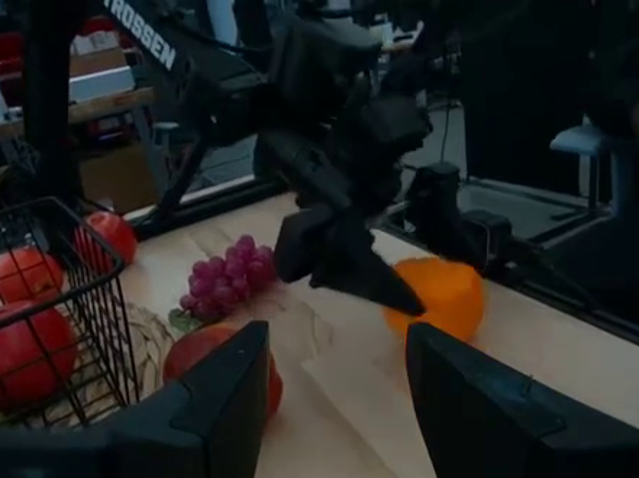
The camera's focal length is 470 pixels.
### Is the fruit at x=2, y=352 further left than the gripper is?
Yep.

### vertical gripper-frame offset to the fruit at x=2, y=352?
0.127 meters down.

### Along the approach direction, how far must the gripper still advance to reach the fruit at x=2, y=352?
0.211 meters from the fingertips.

